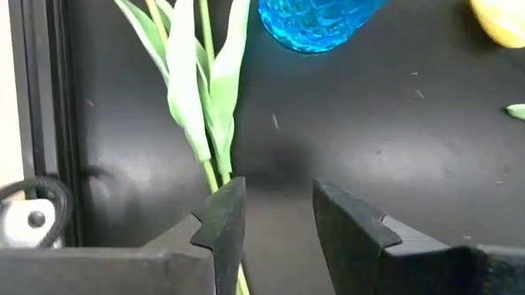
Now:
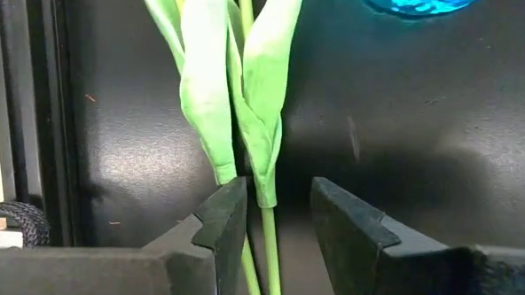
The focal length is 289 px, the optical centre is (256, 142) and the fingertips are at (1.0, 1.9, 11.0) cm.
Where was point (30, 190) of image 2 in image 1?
[48, 169]
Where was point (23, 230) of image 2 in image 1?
[57, 200]
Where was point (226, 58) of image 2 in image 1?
[197, 80]
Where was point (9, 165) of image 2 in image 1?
[30, 152]
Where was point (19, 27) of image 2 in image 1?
[40, 54]
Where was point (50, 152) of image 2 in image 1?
[61, 144]
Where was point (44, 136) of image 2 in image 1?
[58, 132]
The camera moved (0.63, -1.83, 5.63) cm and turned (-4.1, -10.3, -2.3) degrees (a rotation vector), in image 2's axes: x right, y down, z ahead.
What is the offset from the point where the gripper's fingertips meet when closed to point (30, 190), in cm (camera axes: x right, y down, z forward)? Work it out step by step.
Match in image 1: (48, 169)
Lens distortion: small
Without the rotation = (48, 169) rotated by (4.1, 10.3, 2.3) degrees = (119, 140)
Disparity in x = 119 − 30 = 89 px
Pixels from centre = 119 − 256 = -137 px
Depth = (focal length × move right − pixels from centre × move ahead) ÷ disparity = (289 × 0.63 − (-137) × 5.63) ÷ 89 = (182.07 − (-771.31)) ÷ 89 = 953.38 ÷ 89 = 10.7 cm
Right of the camera = (x − centre x) × depth ÷ focal length = (30 − 256) × 10.7 ÷ 289 = -8.4 cm
Down from the camera = (y − centre y) × depth ÷ focal length = (190 − 142) × 10.7 ÷ 289 = 1.8 cm
Offset = (right, down, depth) − fingertips = (-8.4, 1.8, 10.7) − (1.0, 1.9, 11.0) = (-9.4, -0.1, -0.3) cm
Between the fingers? no
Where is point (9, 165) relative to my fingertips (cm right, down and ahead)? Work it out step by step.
Match in image 1: (30, 152)
Lens distortion: small
Without the rotation = (30, 152) rotated by (4.1, 10.3, 2.3) degrees = (104, 124)
Disparity in x = 104 − 9 = 95 px
Pixels from centre = 104 − 256 = -152 px
Depth = (focal length × move right − pixels from centre × move ahead) ÷ disparity = (289 × 0.63 − (-152) × 5.63) ÷ 95 = (182.07 − (-855.76)) ÷ 95 = 1037.83 ÷ 95 = 10.9 cm
Right of the camera ≈ -9.5 cm
Down from the camera ≈ 0.9 cm
Offset = (right, down, depth) − fingertips = (-9.5, 0.9, 10.9) − (1.0, 1.9, 11.0) = (-10.5, -1.0, -0.1) cm
Between the fingers? no
